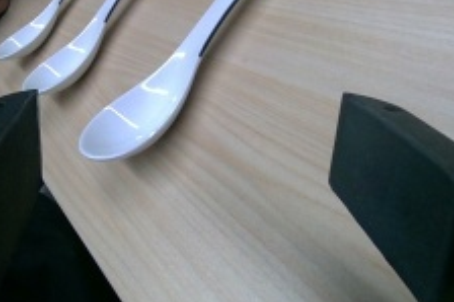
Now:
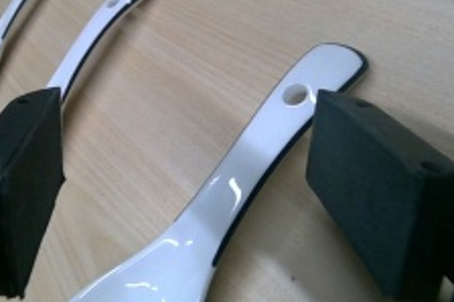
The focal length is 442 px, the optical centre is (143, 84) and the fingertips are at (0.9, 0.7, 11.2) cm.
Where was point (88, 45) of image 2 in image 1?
out of view
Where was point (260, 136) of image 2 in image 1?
out of view
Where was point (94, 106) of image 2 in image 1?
[128, 26]
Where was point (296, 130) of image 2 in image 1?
out of view
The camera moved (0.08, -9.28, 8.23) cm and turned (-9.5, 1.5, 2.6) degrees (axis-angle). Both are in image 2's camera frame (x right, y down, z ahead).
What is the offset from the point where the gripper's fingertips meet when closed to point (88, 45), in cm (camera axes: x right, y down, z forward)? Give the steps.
Match in image 1: out of view, so can't triangulate
Estimated depth: about 19.0 cm
Right of the camera = (x - centre x) * depth / focal length = (88 - 143) * 19.0 / 442 = -2.4 cm
Down from the camera = (y - centre y) * depth / focal length = (45 - 84) * 19.0 / 442 = -1.7 cm
Offset = (right, down, depth) - fingertips = (-2.4, -1.7, 19.0) - (0.9, 0.7, 11.2) = (-3.3, -2.4, 7.8) cm
Between the fingers? no
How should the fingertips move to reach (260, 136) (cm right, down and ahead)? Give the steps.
Match in image 1: out of view, so can't triangulate
Estimated depth: about 11.9 cm
Right of the camera = (x - centre x) * depth / focal length = (260 - 143) * 11.9 / 442 = 3.1 cm
Down from the camera = (y - centre y) * depth / focal length = (136 - 84) * 11.9 / 442 = 1.4 cm
Offset = (right, down, depth) - fingertips = (3.1, 1.4, 11.9) - (0.9, 0.7, 11.2) = (2.2, 0.7, 0.7) cm
Between the fingers? maybe
